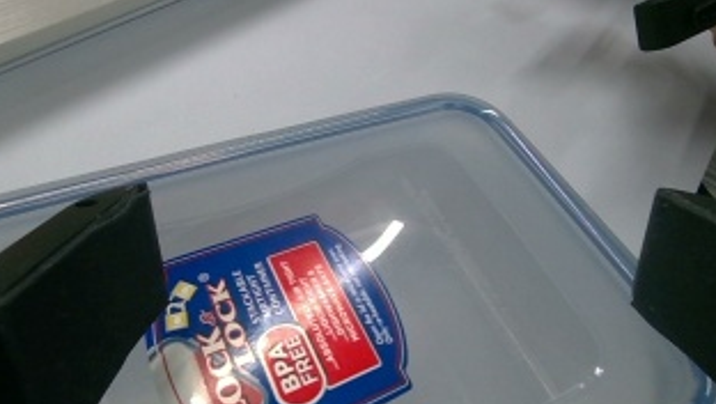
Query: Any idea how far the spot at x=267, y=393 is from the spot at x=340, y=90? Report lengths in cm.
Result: Roughly 16.9 cm
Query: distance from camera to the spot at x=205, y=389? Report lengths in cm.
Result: Roughly 16.9 cm
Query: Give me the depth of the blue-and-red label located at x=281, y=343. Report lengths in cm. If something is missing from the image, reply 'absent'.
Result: Roughly 18.3 cm
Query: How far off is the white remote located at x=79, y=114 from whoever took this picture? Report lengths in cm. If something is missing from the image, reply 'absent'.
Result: absent
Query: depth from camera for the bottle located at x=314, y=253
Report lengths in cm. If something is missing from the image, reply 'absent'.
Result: absent
